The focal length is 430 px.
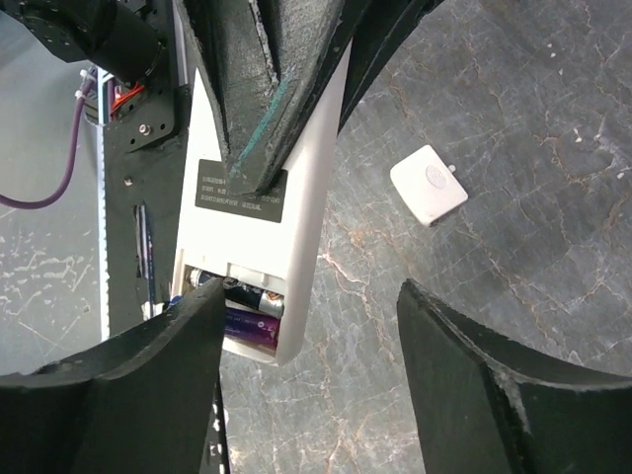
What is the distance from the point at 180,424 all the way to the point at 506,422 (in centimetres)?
7.1

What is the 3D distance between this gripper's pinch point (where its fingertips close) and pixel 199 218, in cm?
4.6

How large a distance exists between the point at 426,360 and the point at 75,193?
0.462 metres

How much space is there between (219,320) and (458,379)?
0.079m

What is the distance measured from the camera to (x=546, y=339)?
0.246m

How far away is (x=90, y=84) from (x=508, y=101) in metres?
0.444

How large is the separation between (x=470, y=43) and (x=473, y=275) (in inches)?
6.43

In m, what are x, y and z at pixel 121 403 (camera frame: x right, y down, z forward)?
(-0.032, 0.027, 0.069)

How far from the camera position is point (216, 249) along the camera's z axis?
14.9 centimetres

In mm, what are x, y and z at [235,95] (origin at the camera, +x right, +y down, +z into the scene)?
(-25, -44, 132)

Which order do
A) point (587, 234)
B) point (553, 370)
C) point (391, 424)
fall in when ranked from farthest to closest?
1. point (391, 424)
2. point (587, 234)
3. point (553, 370)

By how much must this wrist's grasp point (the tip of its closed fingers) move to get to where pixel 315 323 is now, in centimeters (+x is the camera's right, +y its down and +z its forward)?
(0.1, 4.6, 16.2)

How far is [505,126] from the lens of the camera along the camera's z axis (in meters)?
0.279

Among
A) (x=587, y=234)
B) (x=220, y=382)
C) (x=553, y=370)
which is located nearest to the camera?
(x=553, y=370)

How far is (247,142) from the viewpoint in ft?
0.432

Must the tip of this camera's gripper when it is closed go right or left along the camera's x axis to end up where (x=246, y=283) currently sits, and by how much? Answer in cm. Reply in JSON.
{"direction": "left", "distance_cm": 2.2}

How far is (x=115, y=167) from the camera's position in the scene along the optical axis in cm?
43.8

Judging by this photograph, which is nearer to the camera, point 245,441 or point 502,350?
point 502,350

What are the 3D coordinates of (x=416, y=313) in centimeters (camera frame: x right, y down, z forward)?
(2.9, 2.2, 12.1)

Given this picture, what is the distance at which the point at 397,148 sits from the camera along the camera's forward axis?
12.18 inches

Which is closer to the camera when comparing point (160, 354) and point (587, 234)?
point (160, 354)

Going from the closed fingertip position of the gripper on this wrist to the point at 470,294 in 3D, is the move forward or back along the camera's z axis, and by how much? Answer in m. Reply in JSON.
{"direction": "forward", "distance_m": 0.119}

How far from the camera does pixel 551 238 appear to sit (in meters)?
0.255

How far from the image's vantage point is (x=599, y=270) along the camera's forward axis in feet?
0.789

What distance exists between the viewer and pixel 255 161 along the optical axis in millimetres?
131

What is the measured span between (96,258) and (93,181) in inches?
3.43

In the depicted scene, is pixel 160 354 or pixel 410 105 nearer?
pixel 160 354
